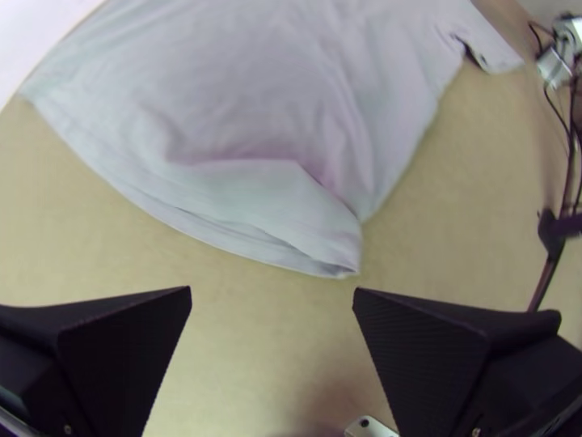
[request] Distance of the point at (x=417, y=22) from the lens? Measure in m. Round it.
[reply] 0.29 metres or so.
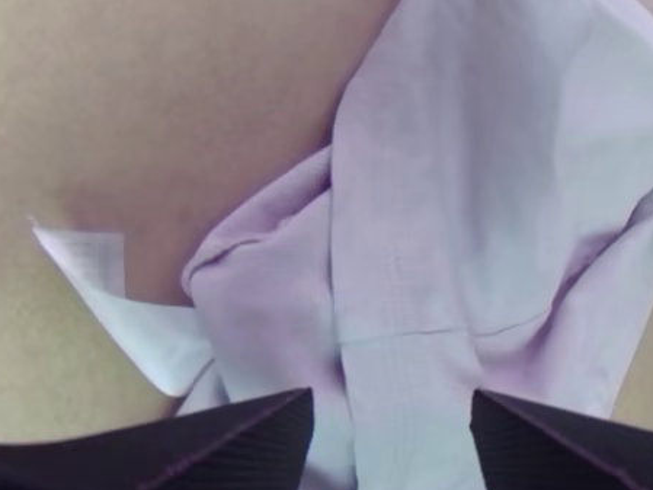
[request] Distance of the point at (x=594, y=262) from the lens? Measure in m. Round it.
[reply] 0.23 metres or so.
